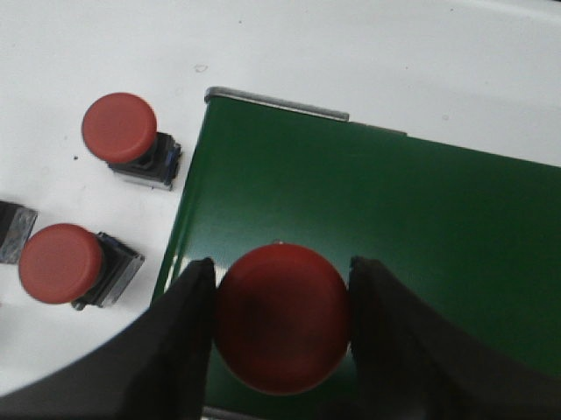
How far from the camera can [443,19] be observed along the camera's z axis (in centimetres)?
33.4

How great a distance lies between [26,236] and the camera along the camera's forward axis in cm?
28.1

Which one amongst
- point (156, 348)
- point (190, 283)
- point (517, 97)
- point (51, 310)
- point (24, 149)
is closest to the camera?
point (156, 348)

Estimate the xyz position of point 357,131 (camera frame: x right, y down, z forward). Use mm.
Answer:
(41, -33, 235)

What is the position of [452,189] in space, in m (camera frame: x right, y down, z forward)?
(0.091, -0.002, 0.230)

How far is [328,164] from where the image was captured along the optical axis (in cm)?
23.0

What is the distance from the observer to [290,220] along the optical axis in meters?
0.223

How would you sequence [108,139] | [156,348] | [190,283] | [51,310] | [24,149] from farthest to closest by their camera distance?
[24,149], [51,310], [108,139], [190,283], [156,348]

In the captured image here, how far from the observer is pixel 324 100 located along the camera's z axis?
1.031 feet

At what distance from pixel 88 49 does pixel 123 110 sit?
4.86 inches

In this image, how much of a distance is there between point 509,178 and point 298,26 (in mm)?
186

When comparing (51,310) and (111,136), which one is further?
(51,310)

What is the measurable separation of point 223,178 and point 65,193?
131 millimetres

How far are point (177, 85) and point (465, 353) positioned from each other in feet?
0.932

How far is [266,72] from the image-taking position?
1.041ft

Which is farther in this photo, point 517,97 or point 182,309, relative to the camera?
point 517,97

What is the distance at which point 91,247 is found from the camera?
210 millimetres

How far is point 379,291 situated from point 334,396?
13.2cm

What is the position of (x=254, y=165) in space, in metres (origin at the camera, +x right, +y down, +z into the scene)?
(-0.014, -0.014, 0.229)

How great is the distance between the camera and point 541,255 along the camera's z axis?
223 millimetres

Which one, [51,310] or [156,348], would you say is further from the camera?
[51,310]

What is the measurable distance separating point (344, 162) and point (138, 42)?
18.9cm

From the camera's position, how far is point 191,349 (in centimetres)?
8.2
